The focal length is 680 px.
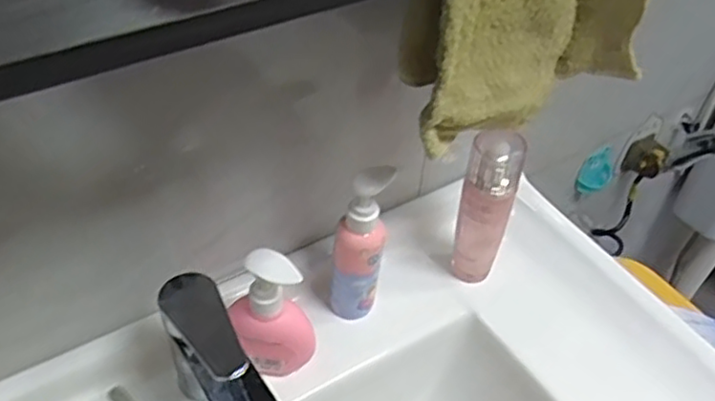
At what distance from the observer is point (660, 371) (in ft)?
1.973

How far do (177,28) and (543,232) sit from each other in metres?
0.506

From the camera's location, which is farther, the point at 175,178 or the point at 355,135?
the point at 355,135

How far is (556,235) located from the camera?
69.5 cm

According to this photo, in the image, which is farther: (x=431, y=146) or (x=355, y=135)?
(x=355, y=135)

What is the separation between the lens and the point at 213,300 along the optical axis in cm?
48.4

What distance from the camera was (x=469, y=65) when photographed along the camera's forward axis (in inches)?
17.31

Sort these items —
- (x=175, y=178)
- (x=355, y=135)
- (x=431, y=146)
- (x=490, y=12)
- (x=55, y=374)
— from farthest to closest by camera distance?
(x=355, y=135) → (x=175, y=178) → (x=55, y=374) → (x=431, y=146) → (x=490, y=12)

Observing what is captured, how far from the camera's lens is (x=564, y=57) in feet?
1.648

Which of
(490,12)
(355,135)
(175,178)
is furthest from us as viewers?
(355,135)

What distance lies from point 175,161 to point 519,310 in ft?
1.142

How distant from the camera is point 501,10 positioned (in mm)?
424

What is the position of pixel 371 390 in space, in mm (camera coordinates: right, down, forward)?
(13, 172, 617)

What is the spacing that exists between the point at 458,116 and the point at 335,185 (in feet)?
0.815

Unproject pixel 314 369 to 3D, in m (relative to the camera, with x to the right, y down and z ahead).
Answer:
(-0.039, 0.152, 0.608)

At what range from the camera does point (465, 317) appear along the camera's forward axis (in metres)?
0.623

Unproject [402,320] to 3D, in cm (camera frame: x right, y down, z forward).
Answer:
(4.2, 11.1, 63.2)

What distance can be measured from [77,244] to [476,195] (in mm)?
348

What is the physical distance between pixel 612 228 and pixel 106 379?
76.3 centimetres

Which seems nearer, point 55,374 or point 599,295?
point 55,374

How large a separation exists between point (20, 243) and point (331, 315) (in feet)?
0.909

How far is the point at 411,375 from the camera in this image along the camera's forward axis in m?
0.615

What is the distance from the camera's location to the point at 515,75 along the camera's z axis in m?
0.465
